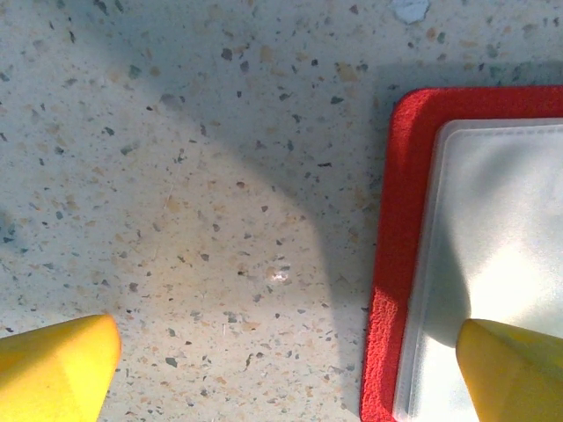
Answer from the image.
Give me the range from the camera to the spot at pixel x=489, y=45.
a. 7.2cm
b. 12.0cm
a
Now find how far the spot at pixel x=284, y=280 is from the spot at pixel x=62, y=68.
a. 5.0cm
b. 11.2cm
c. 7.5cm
c
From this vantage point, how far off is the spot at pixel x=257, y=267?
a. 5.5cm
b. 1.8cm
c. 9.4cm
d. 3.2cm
c
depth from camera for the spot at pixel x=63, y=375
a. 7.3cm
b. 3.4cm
a
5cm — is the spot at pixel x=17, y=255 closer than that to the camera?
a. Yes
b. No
b
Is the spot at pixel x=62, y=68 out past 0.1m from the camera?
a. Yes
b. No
b
